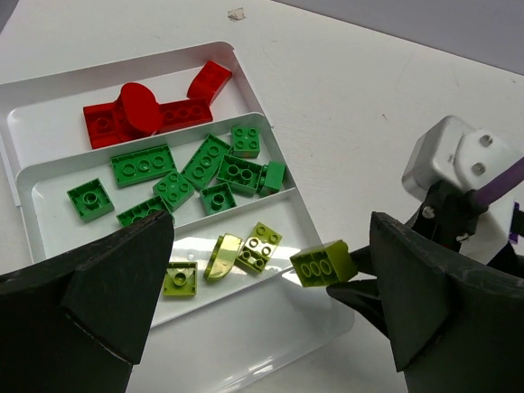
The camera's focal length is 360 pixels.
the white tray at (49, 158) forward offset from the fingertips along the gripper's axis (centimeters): 17
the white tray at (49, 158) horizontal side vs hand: left
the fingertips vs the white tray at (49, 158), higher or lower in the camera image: lower
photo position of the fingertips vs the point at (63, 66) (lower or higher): lower
